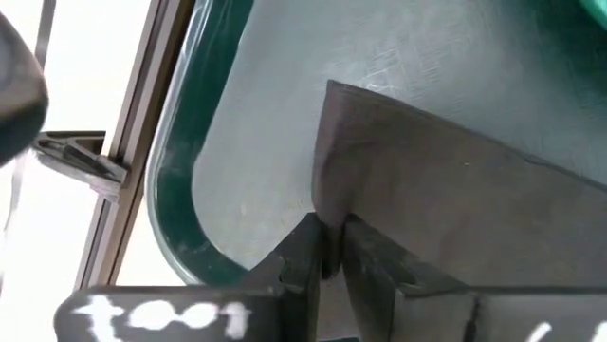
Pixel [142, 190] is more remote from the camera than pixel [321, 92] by 1.4 inches.
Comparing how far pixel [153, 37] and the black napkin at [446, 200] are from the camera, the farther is pixel [153, 37].
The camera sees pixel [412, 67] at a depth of 6.1 inches.
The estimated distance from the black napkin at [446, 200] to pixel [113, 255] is 9.0 inches.
